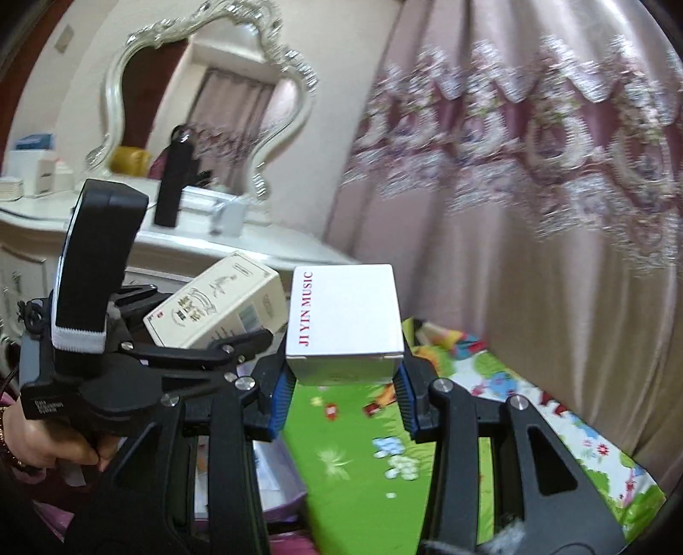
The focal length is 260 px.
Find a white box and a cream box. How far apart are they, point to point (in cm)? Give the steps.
White box: pixel (343, 314), depth ≈ 9.1 cm
Cream box: pixel (217, 308), depth ≈ 15.0 cm
Offset across the image ≈ 7.9 cm
Depth offset = 15.0 − 9.1 = 5.9 cm
Distance = √(offset across the image² + depth offset²) = √(7.9² + 5.9²) = 9.9 cm
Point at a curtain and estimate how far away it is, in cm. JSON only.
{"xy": [533, 192], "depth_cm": 54.5}
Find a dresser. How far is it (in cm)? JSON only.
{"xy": [167, 245], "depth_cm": 43.3}
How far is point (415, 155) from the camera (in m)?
0.788
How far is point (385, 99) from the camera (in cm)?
92.2
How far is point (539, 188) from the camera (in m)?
0.516
